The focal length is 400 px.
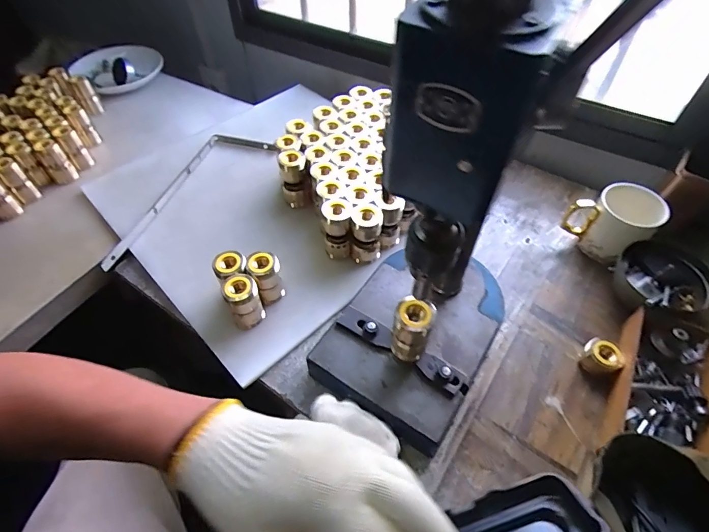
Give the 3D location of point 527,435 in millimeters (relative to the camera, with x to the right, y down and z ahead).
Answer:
(202, 197, 468)

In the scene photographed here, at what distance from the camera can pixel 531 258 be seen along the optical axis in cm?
62.3

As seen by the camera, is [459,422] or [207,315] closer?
[459,422]

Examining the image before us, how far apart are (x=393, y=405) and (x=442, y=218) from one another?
10.04 inches

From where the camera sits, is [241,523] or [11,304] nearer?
[241,523]

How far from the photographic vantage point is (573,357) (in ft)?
1.714

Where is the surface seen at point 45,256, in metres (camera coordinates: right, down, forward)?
(-0.492, -0.015, 0.639)

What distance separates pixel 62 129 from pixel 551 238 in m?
0.852

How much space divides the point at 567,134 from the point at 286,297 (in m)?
0.526

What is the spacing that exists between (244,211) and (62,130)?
1.161ft

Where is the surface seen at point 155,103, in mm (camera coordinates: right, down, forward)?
(-430, -352, 870)

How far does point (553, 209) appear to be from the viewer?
683mm

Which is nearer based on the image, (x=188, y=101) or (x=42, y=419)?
(x=42, y=419)

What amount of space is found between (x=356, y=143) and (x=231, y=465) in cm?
51.8

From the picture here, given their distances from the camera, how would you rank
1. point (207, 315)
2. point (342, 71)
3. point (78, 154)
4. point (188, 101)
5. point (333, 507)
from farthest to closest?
point (342, 71) → point (188, 101) → point (78, 154) → point (207, 315) → point (333, 507)

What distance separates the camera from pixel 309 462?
0.808 feet

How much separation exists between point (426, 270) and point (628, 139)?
1.797 feet

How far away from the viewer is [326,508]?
0.233 m

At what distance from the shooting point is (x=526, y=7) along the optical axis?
6.63 inches

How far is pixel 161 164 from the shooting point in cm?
76.0

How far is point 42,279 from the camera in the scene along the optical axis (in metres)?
0.606

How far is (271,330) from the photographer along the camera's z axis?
54.4 centimetres

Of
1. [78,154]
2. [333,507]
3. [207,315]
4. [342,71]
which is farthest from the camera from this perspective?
[342,71]
